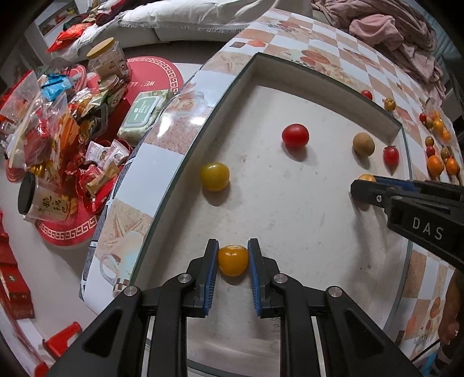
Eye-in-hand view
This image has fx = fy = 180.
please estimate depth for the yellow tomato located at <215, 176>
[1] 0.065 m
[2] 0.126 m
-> 2
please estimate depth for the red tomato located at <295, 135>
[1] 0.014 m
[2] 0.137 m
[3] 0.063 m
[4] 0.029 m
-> 2
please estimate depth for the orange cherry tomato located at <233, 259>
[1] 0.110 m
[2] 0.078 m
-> 1
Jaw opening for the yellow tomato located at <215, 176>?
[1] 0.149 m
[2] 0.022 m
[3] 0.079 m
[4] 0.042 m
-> 2
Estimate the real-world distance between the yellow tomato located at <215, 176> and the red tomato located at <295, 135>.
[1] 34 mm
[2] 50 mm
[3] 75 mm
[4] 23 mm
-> 3
